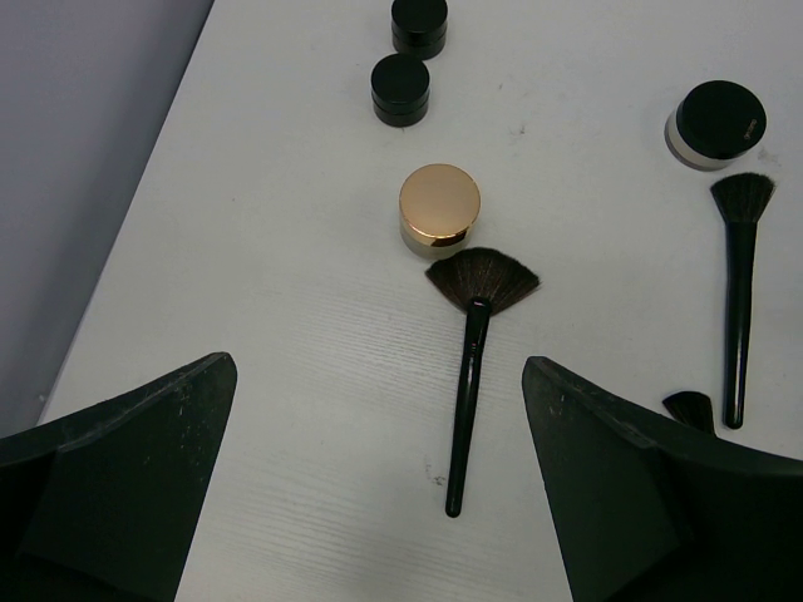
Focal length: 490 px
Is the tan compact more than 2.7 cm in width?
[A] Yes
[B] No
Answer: [A]
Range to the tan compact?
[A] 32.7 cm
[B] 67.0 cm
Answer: [A]
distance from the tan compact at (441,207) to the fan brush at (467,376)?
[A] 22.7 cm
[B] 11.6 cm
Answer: [B]
